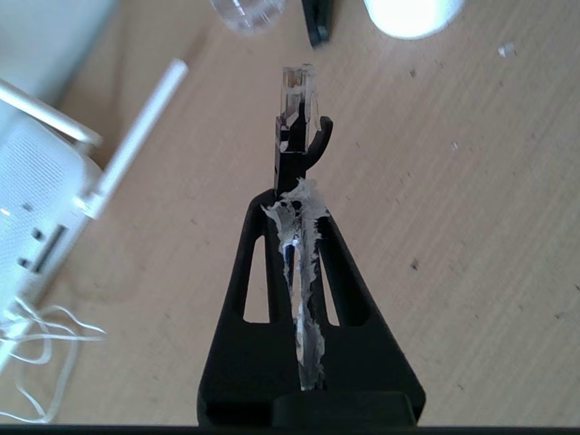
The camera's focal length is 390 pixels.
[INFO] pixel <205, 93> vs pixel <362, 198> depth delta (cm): 5
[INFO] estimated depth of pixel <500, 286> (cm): 28
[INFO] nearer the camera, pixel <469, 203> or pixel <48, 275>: pixel <469, 203>
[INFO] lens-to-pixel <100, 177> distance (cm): 38
